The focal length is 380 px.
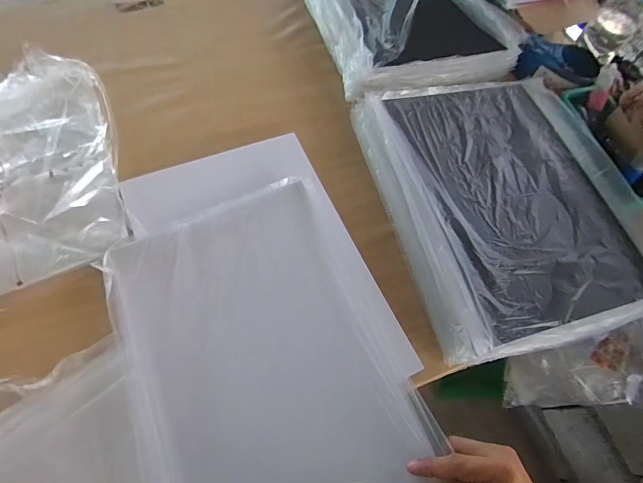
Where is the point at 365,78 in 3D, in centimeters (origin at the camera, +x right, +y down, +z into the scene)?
(7.1, -26.2, 60.3)

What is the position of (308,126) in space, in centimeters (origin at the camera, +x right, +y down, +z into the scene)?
(-1.9, -18.5, 61.0)

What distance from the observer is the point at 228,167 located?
520 mm

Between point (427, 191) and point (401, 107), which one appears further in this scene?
point (401, 107)

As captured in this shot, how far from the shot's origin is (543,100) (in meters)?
0.592

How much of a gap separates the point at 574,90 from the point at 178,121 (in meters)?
0.681

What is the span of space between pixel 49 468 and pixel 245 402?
19.5 cm

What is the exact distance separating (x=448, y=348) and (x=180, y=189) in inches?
15.43

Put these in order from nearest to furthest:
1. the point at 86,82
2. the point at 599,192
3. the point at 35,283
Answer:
the point at 35,283
the point at 599,192
the point at 86,82

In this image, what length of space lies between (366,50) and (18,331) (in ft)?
1.936

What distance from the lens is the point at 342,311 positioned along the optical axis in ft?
1.373

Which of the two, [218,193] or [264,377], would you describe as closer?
[264,377]

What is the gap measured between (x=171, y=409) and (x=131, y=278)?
0.516 feet

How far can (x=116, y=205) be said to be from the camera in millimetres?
502

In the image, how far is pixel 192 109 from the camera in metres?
0.615

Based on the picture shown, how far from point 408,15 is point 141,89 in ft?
1.443

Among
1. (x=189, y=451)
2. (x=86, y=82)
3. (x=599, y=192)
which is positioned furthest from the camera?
(x=86, y=82)

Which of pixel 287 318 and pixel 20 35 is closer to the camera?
pixel 287 318

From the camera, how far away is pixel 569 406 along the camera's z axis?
3.632ft

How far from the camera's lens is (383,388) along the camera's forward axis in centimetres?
37.7

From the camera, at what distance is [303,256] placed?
0.453 meters

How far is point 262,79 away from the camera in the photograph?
0.654m

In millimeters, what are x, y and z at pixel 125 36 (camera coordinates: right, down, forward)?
(-347, -364, 688)
